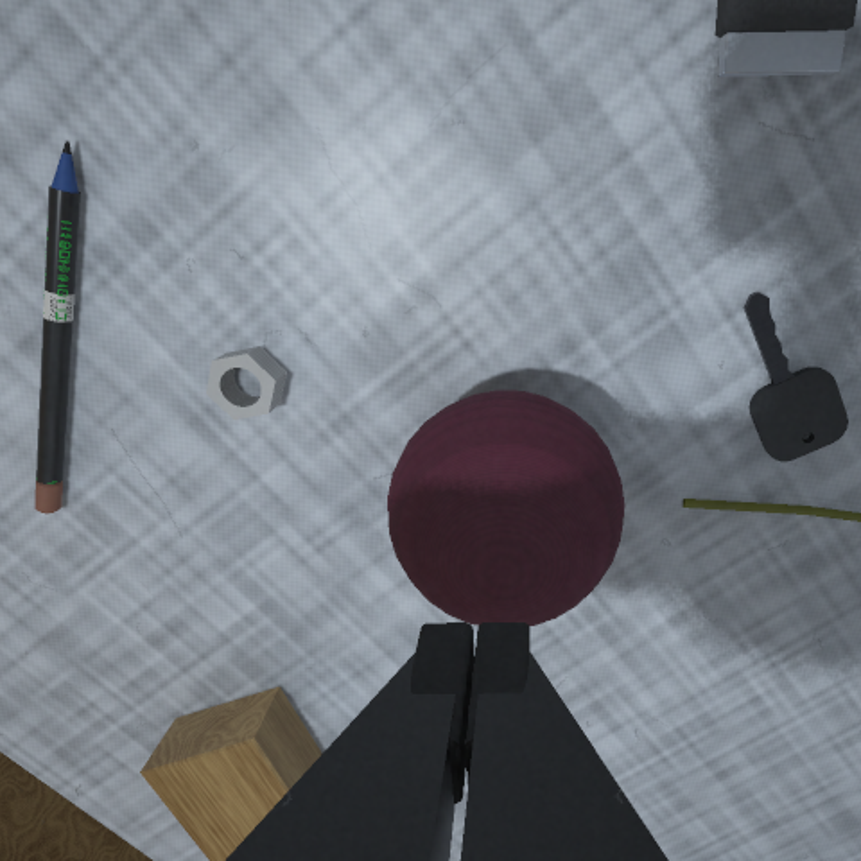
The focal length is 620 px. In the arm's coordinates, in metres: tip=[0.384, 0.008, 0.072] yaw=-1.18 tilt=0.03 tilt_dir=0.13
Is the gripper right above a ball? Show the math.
Ball: pixel (506, 508)
Going straight down, the gripper lands at: (486, 548)
Offset right in the picture ≈ 0.005 m
Offset up in the picture ≈ 0.009 m
Picture right, in the arm's axes = (cos(yaw), sin(yaw)) = (cos(-1.18), sin(-1.18)) = (0.381, -0.925)
Picture up, in the arm's axes = (-sin(yaw), cos(yaw)) = (0.925, 0.381)
Move = offset right × picture right + offset up × picture up = 0.005 × (0.381, -0.925) + 0.009 × (0.925, 0.381) = (0.010, -0.001) m
New position = tip + move = (0.384, 0.008) + (0.010, -0.001) = (0.394, 0.007) m
Distance to move = √(0.010² + (-0.001)²) = 0.010 m
Lined up (within 0.02 m)? 0.010 < 0.02, so yes
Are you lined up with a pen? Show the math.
Pen: pixel (56, 332)
Going straight down, the gripper lands at: (486, 548)
Offset right in the picture ≈ -0.130 m
Offset up in the picture ≈ 0.041 m
Picture right, in the arm's axes = (cos(yaw), sin(yaw)) = (cos(-1.18), sin(-1.18)) = (0.381, -0.925)
Picture up, in the arm's axes = (-sin(yaw), cos(yaw)) = (0.925, 0.381)
Move = offset right × picture right + offset up × picture up = -0.130 × (0.381, -0.925) + 0.041 × (0.925, 0.381) = (-0.012, 0.136) m
New position = tip + move = (0.384, 0.008) + (-0.012, 0.136) = (0.372, 0.144) m
Distance to move = √((-0.012)² + 0.136²) = 0.137 m
Lined up (within 0.02 m)? 0.137 ≥ 0.02, so no
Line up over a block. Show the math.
Block: pixel (230, 766)
Going straight down, the gripper lands at: (486, 548)
Offset right in the picture ≈ -0.098 m
Offset up in the picture ≈ -0.112 m
Picture right, in the arm's axes = (cos(yaw), sin(yaw)) = (cos(-1.18), sin(-1.18)) = (0.381, -0.925)
Picture up, in the arm's axes = (-sin(yaw), cos(yaw)) = (0.925, 0.381)
Move = offset right × picture right + offset up × picture up = -0.098 × (0.381, -0.925) + (-0.112) × (0.925, 0.381) = (-0.141, 0.048) m
New position = tip + move = (0.384, 0.008) + (-0.141, 0.048) = (0.243, 0.056) m
Distance to move = √((-0.141)² + 0.048²) = 0.149 m
Already lined up (within 0.02 m)? 0.149 ≥ 0.02, so no
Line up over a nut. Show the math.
Nut: pixel (230, 390)
Going straight down, the gripper lands at: (486, 548)
Offset right in the picture ≈ -0.083 m
Offset up in the picture ≈ 0.021 m
Picture right, in the arm's axes = (cos(yaw), sin(yaw)) = (cos(-1.18), sin(-1.18)) = (0.381, -0.925)
Picture up, in the arm's axes = (-sin(yaw), cos(yaw)) = (0.925, 0.381)
Move = offset right × picture right + offset up × picture up = -0.083 × (0.381, -0.925) + 0.021 × (0.925, 0.381) = (-0.012, 0.085) m
New position = tip + move = (0.384, 0.008) + (-0.012, 0.085) = (0.372, 0.093) m
Distance to move = √((-0.012)² + 0.085²) = 0.086 m
Already lined up (within 0.02 m)? 0.086 ≥ 0.02, so no
